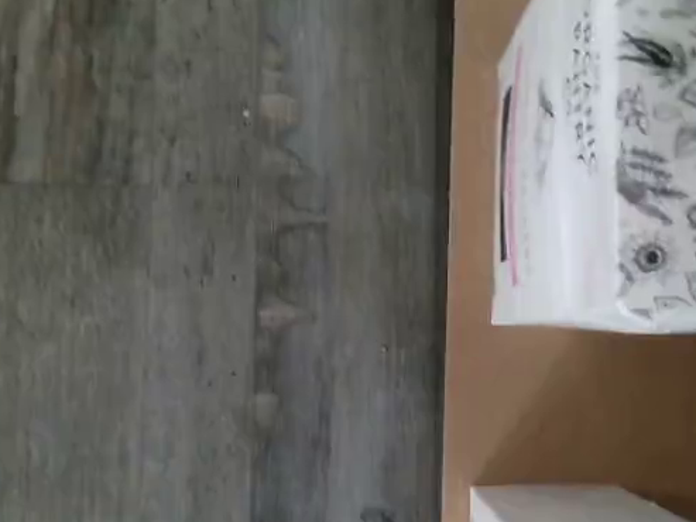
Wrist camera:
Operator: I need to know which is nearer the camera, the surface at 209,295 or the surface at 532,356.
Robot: surface at 532,356
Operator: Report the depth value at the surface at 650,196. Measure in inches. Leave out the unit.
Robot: 7.7
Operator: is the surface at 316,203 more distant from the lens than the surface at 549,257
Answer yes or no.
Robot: Yes
